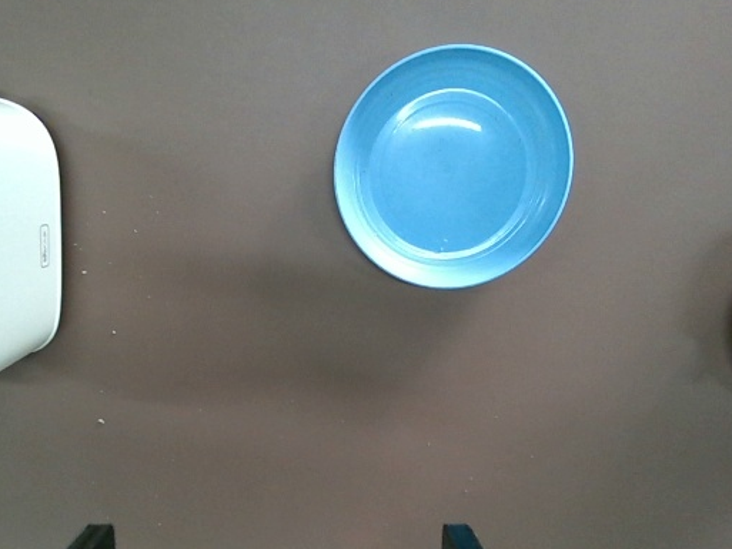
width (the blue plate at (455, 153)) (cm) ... 19.7
